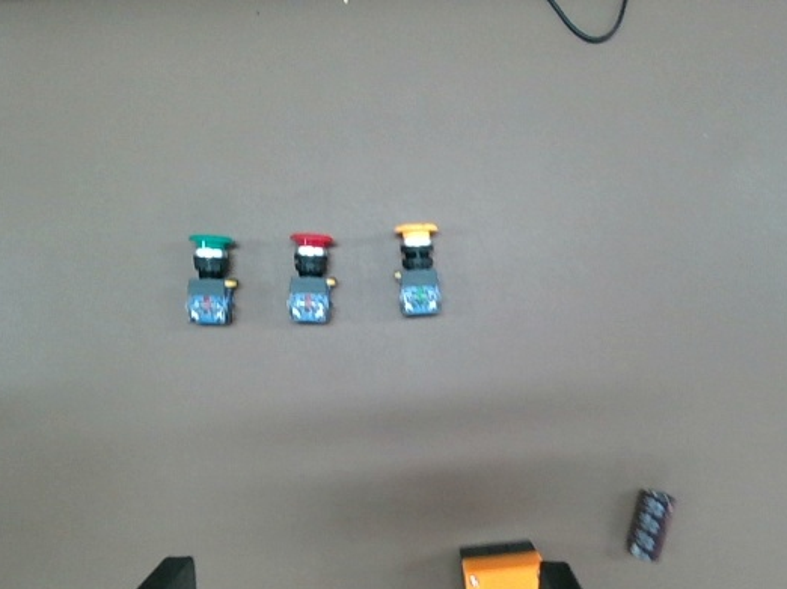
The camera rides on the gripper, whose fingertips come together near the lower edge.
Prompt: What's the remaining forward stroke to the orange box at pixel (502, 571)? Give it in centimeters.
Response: roughly 32.6 cm

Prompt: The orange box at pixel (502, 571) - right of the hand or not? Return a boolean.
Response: true

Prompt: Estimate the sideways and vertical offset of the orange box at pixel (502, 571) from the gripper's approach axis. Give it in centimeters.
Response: right: 9.4 cm and down: 16.1 cm

